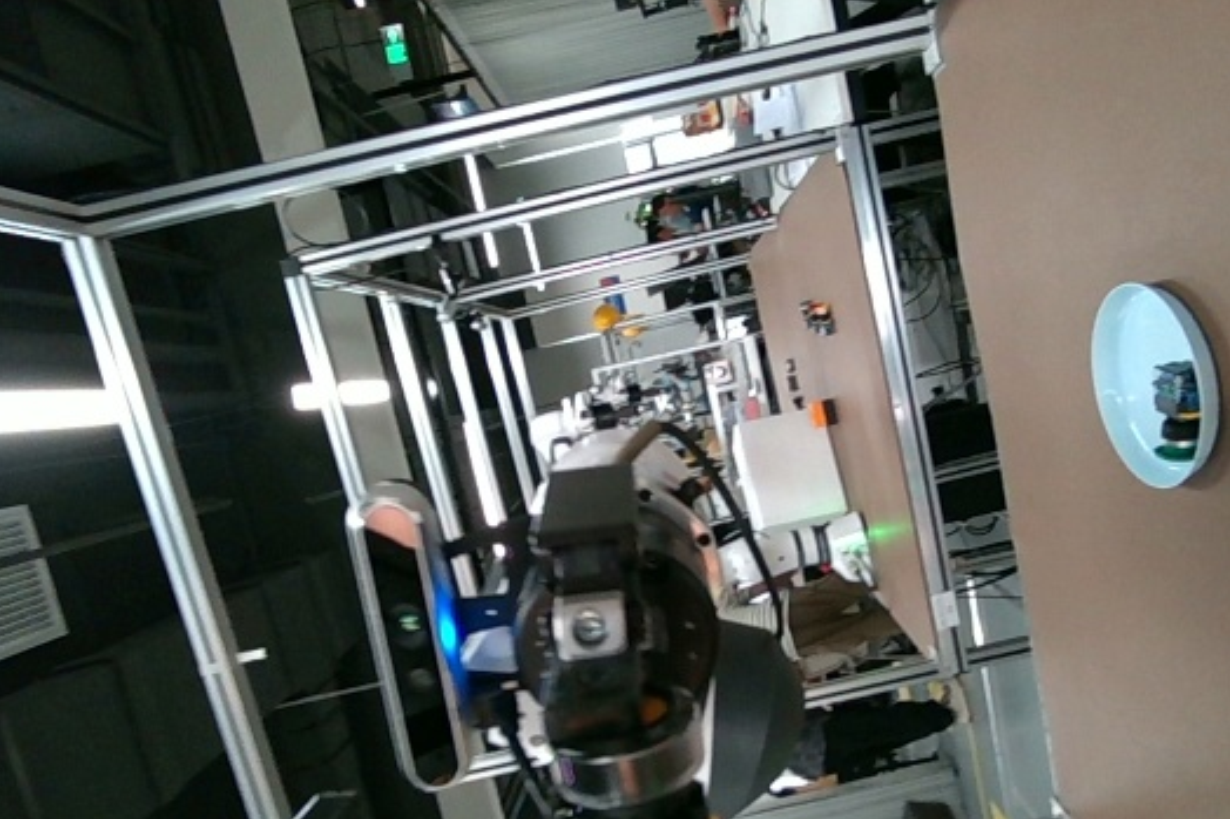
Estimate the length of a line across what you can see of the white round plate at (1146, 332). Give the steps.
True size ≈ 17.8 cm
Edges: (1141, 284), (1170, 486)
Size in the image = √((1170 - 1141)² + (486 - 284)²) = 204 px
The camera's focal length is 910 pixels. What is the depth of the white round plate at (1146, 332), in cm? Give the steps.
Distance = focal length × true size / size in the image = 910 × 17.8 / 204 = 79.4 cm
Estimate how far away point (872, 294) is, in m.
1.92
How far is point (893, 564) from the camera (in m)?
2.30
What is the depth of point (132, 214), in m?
1.20
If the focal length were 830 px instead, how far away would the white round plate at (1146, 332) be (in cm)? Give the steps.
Distance = focal length × true size / size in the image = 830 × 17.8 / 204 = 72.4 cm
